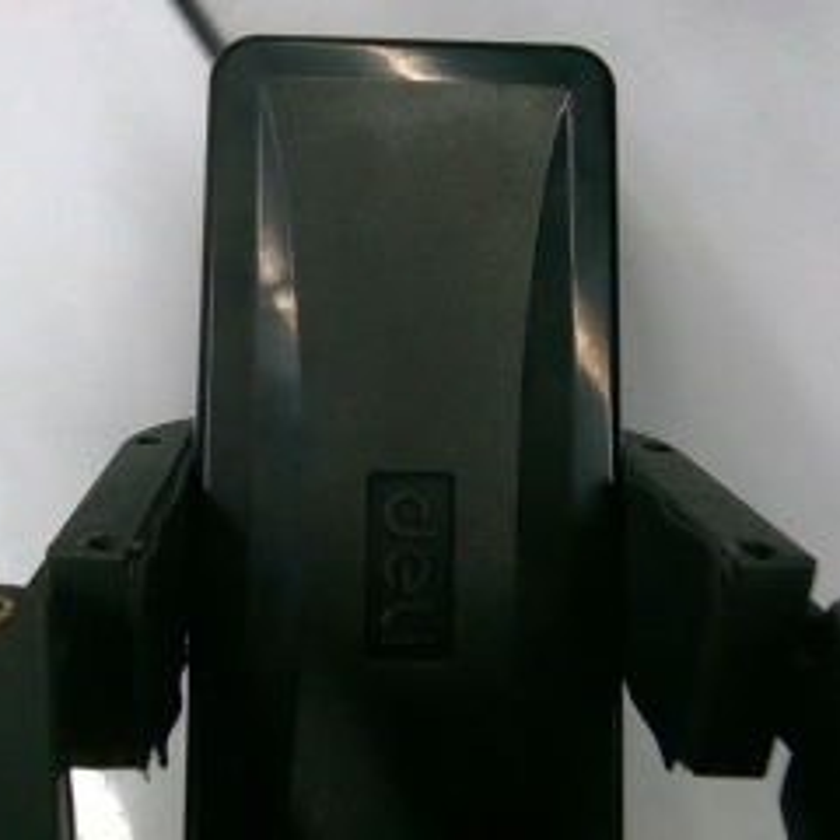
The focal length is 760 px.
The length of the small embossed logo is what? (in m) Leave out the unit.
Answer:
0.018
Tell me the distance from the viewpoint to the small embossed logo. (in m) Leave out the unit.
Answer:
0.076
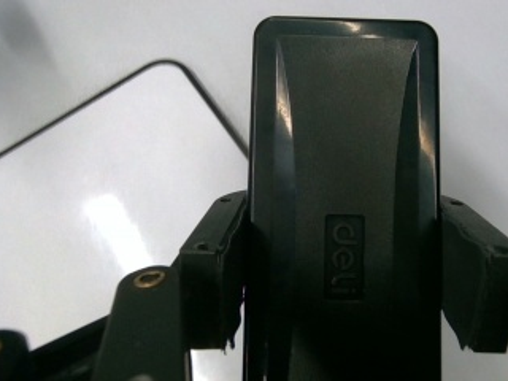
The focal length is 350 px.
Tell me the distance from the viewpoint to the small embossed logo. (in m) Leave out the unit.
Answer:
0.075
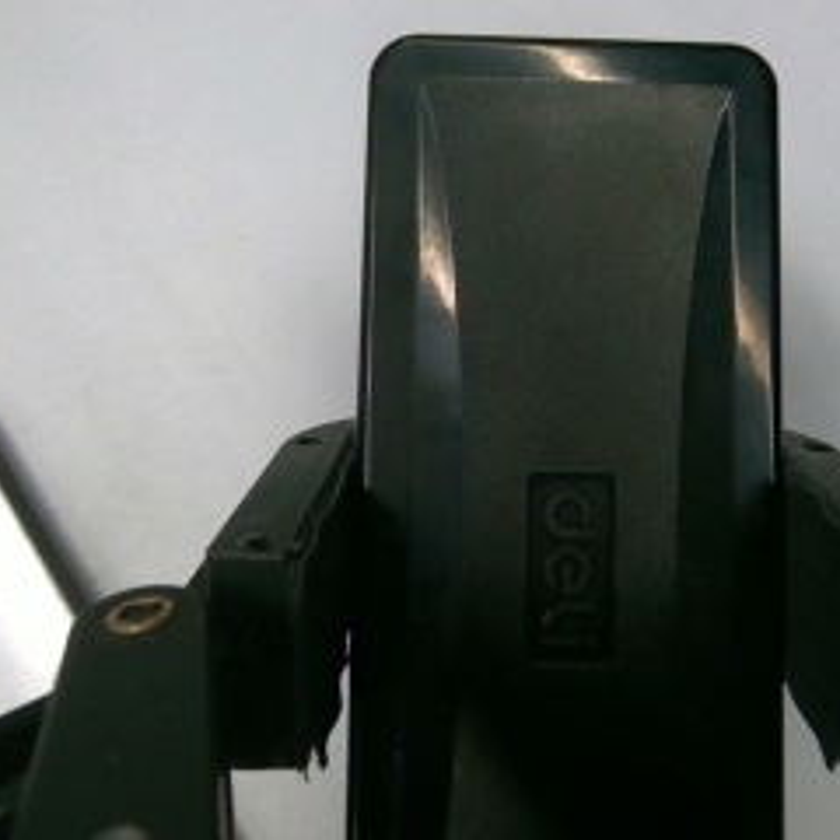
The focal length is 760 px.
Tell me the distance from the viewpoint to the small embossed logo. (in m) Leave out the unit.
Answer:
0.075
